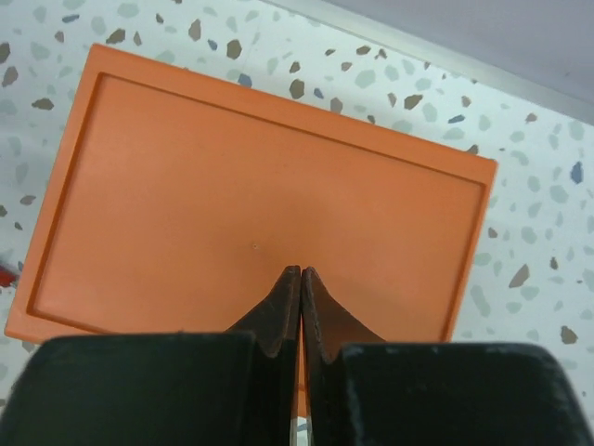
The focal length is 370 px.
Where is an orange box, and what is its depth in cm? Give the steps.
Location: (195, 185)
Edge pixels: (49, 188), (458, 307)
Apparent span = sqrt((458 - 49)**2 + (307 - 188)**2) = 426 px
Physical span ~ 23.1 cm
Depth = focal length * physical span / apparent span = 370 * 23.1 / 426 = 20.1 cm
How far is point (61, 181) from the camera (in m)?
0.19
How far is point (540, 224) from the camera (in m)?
0.35
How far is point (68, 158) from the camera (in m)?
0.19
